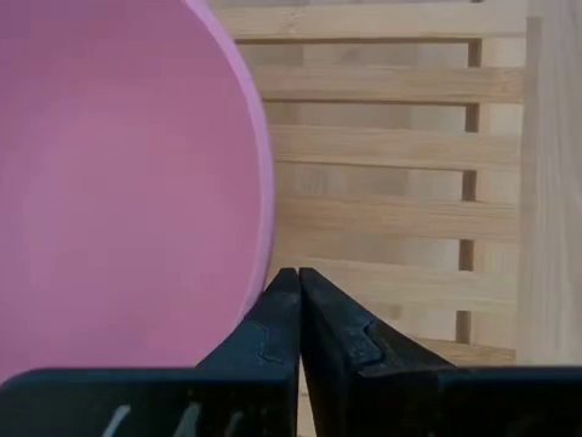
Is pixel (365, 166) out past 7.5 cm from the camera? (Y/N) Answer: Y
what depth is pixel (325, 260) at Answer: 6.2 in, roughly.
